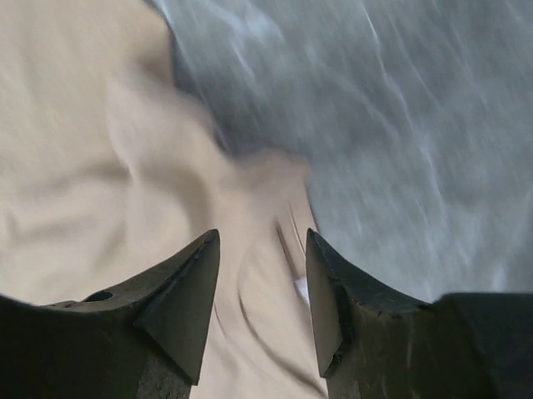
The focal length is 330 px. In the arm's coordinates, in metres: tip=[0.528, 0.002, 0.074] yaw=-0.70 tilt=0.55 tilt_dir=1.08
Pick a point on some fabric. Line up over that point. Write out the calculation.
Fabric: pixel (119, 166)
Where the gripper would land: (275, 199)
Gap right in the picture ~ -0.096 m
Gap up in the picture ~ 0.018 m
Picture right, in the arm's axes = (cos(yaw), sin(yaw)) = (cos(-0.70), sin(-0.70)) = (0.765, -0.644)
Picture up, in the arm's axes = (-sin(yaw), cos(yaw)) = (0.644, 0.765)
Move = gap right * picture right + gap up * picture up = -0.096 * (0.765, -0.644) + 0.018 * (0.644, 0.765) = (-0.062, 0.076) m
Goal = tip + move = (0.528, 0.002) + (-0.062, 0.076) = (0.466, 0.078) m
Distance to move = sqrt((-0.062)**2 + 0.076**2) = 0.098 m
Already lined up (within 0.02 m)? 0.098 >= 0.02, so no
